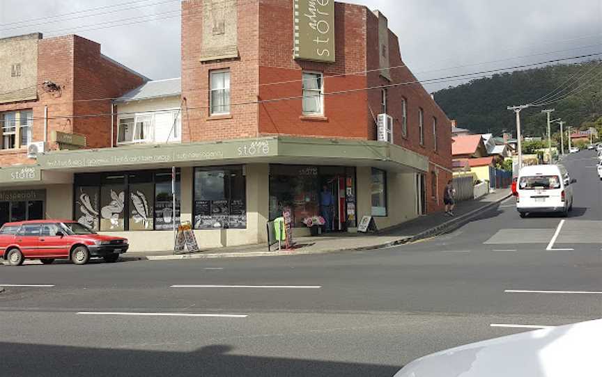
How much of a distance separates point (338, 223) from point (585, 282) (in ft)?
42.0

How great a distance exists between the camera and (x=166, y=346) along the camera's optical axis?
590 cm

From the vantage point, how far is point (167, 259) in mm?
17938

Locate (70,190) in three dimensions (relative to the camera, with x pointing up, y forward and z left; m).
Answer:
(-0.08, 23.41, 10.20)

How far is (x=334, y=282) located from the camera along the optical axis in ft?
33.5

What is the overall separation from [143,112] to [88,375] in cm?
2036

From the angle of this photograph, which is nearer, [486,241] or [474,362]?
[474,362]

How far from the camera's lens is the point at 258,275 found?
38.3ft

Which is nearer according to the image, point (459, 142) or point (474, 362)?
point (474, 362)

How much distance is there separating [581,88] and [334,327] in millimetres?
50425

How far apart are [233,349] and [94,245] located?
1304 centimetres

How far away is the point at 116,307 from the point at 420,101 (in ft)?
77.9

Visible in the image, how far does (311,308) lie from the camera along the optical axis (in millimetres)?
7688

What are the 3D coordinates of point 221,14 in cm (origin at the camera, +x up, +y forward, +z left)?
(677, 2056, 309)

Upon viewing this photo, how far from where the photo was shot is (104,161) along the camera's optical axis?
20.5m

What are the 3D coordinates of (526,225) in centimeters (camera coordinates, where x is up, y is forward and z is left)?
(-148, 2102, -893)

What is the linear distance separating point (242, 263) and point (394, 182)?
11.7 m

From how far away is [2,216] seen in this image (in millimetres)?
25203

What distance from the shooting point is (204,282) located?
10.8m

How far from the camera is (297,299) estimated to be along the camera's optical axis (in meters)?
8.45

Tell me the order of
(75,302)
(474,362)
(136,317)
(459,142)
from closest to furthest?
(474,362)
(136,317)
(75,302)
(459,142)

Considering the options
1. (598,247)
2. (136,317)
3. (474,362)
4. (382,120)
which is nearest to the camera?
(474,362)

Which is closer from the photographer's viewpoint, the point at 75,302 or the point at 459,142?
the point at 75,302
